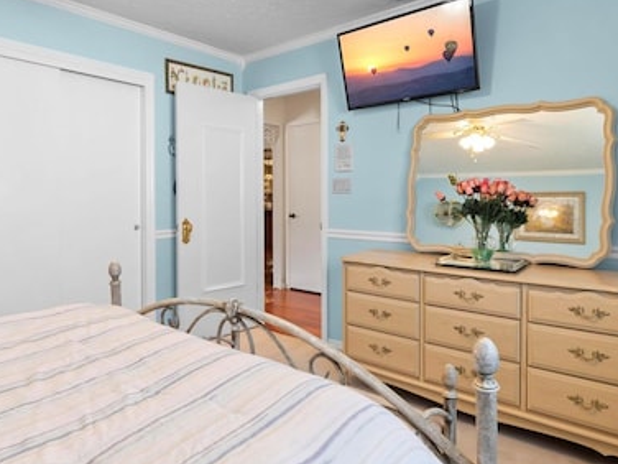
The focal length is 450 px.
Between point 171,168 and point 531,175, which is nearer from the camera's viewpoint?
point 531,175

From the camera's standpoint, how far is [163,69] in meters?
3.39

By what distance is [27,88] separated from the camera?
8.90 ft

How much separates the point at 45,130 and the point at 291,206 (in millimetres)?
3301

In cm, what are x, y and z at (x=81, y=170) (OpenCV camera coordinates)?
(-155, -43, 304)

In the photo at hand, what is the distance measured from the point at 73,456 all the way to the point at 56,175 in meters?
2.49

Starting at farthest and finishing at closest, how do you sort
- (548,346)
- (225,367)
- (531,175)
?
(531,175) → (548,346) → (225,367)

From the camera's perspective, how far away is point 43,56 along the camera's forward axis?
9.06 feet

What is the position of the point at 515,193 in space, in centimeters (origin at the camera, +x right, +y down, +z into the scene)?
(108, -21, 237)

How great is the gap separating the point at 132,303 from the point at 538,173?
9.30 ft

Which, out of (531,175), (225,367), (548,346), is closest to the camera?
(225,367)

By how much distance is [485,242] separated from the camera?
2.42 m

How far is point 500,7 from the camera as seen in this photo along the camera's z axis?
2.58 metres

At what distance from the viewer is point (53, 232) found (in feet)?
9.40

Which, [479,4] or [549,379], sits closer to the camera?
[549,379]

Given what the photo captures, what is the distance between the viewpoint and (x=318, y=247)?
552 cm

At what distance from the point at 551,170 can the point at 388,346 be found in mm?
1336

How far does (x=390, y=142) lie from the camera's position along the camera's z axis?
10.3 ft

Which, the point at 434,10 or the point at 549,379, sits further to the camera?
the point at 434,10

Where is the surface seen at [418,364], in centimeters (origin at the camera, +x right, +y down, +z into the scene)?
(60, 72, 252)

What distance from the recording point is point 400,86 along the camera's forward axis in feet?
9.56

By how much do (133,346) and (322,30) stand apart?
2.79m

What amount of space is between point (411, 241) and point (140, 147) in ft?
6.88
